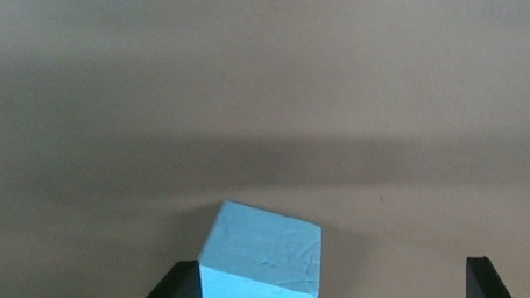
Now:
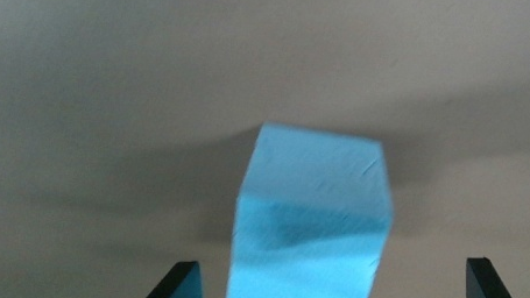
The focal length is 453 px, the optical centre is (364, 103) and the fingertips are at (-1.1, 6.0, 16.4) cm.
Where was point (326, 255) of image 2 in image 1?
out of view
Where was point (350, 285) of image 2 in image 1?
out of view
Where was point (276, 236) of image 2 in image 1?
out of view
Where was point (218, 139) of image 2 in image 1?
[184, 210]
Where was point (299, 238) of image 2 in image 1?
out of view
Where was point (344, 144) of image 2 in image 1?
[290, 226]
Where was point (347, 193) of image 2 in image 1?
[286, 270]
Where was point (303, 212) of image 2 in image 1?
[247, 283]
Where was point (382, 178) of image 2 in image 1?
[317, 259]
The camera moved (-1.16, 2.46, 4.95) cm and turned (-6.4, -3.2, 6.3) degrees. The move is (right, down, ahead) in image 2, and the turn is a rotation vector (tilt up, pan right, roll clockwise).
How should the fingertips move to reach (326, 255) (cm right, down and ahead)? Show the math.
Match in image 1: out of view, so can't triangulate
Depth ≈ 16.7 cm
Right of the camera = (x - centre x) · depth / focal length = (326 - 364) · 16.7 / 453 = -1.4 cm
Down from the camera = (y - centre y) · depth / focal length = (255 - 103) · 16.7 / 453 = 5.6 cm
From the fingertips = (right, down, depth) - fingertips = (-1.4, 5.6, 16.7) - (-1.1, 6.0, 16.4) = (-0.3, -0.4, 0.3) cm
Is that point where the fingertips would close? yes
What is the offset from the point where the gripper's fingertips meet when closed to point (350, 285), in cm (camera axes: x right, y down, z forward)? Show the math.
Match in image 1: out of view, so can't triangulate
Depth ≈ 17.3 cm
Right of the camera = (x - centre x) · depth / focal length = (350 - 364) · 17.3 / 453 = -0.5 cm
Down from the camera = (y - centre y) · depth / focal length = (285 - 103) · 17.3 / 453 = 7.0 cm
From the fingertips = (right, down, depth) - fingertips = (-0.5, 7.0, 17.3) - (-1.1, 6.0, 16.4) = (0.6, 1.0, 0.9) cm
Is that point where the fingertips would close? maybe
